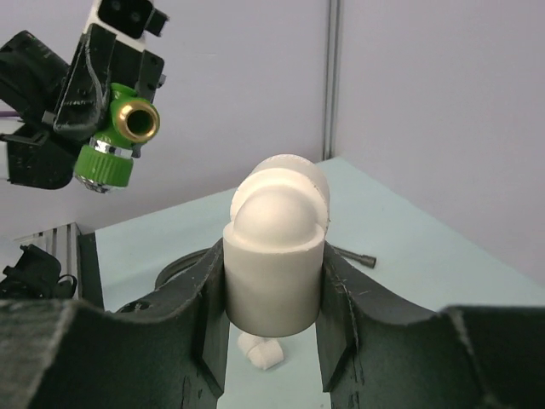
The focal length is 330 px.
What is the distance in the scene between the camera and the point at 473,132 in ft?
1.994

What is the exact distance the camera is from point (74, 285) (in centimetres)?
59.7

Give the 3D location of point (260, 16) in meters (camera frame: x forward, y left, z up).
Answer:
(0.761, 0.037, 0.437)

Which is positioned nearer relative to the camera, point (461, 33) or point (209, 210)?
point (461, 33)

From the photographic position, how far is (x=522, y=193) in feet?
1.849

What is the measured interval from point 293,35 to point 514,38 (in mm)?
480

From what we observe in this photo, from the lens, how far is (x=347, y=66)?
0.854 meters

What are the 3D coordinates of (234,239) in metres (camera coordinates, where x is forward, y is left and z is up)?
(0.104, 0.013, -0.010)

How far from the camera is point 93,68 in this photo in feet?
0.878

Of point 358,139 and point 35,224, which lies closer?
point 35,224

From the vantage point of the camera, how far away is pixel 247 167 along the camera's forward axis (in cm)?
94.8

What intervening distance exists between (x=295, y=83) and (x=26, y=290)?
73.3 cm

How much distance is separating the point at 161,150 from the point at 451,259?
2.256ft

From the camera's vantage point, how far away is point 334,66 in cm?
88.6

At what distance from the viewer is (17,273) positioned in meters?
0.455

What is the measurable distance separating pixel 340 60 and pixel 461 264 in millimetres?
581

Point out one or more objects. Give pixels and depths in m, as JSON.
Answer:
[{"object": "green faucet", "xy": [109, 153], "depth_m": 0.242}, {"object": "fitting", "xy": [274, 256], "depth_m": 0.096}]

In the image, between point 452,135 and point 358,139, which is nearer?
point 452,135
